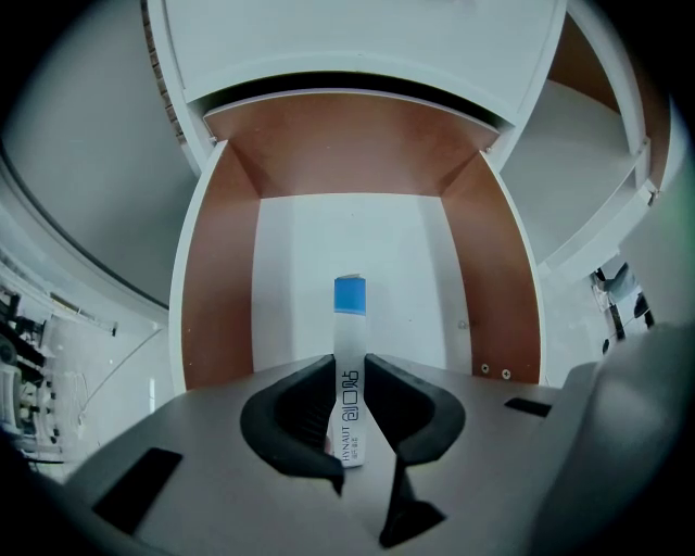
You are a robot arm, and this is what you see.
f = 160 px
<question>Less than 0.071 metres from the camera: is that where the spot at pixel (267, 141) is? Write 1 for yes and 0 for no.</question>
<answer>0</answer>
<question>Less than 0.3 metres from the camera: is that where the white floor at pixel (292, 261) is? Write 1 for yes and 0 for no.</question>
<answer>1</answer>
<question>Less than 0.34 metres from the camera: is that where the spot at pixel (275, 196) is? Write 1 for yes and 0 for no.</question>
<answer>1</answer>
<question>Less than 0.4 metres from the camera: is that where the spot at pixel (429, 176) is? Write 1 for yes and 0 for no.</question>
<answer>1</answer>
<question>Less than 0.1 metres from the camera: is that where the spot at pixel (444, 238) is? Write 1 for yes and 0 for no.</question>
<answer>0</answer>
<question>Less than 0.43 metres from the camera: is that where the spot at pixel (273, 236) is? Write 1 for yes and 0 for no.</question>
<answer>1</answer>
